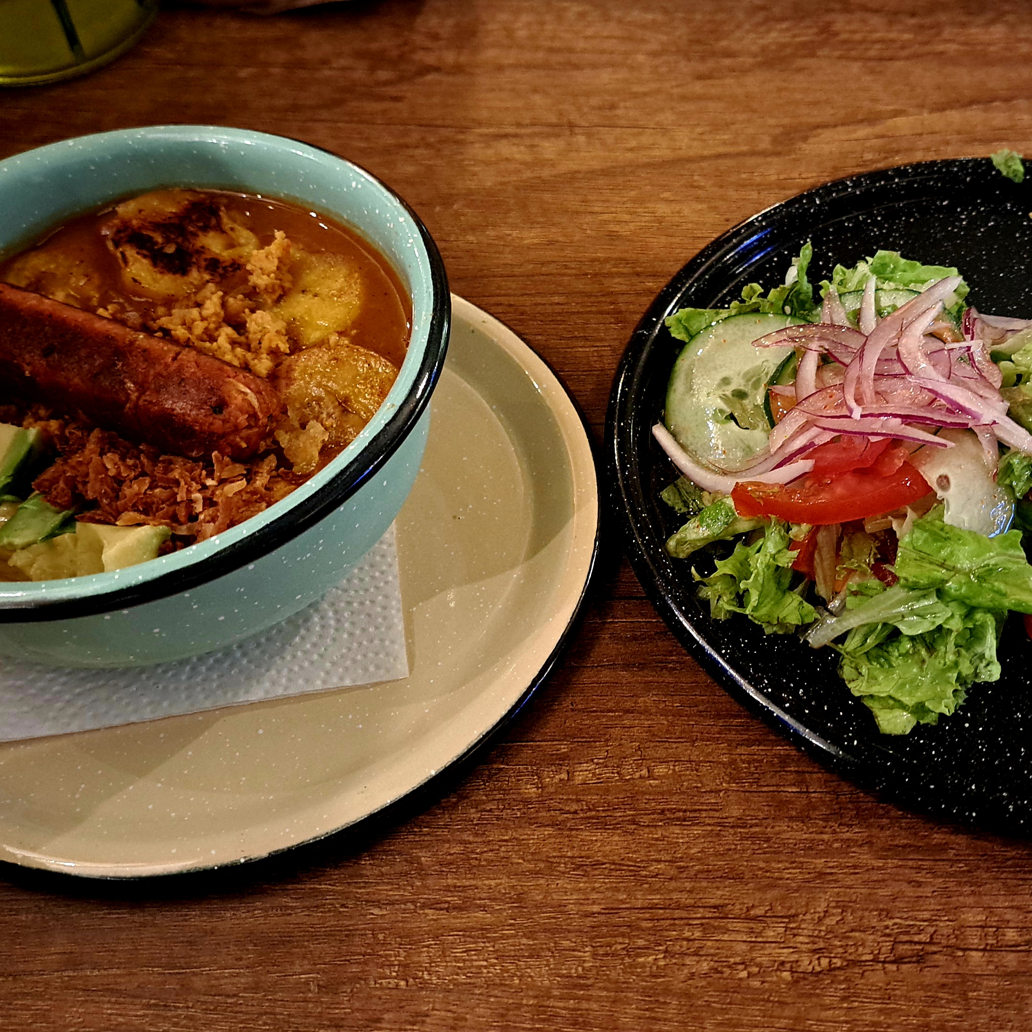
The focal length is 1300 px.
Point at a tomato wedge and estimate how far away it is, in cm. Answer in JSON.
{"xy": [833, 494], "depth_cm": 39.6}
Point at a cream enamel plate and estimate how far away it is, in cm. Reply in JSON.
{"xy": [276, 750], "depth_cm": 35.1}
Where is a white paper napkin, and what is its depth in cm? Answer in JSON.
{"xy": [179, 685], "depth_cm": 35.8}
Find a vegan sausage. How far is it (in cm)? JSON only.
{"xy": [97, 366], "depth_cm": 33.6}
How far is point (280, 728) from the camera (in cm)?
35.5
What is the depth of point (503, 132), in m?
0.54
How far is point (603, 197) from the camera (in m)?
0.51
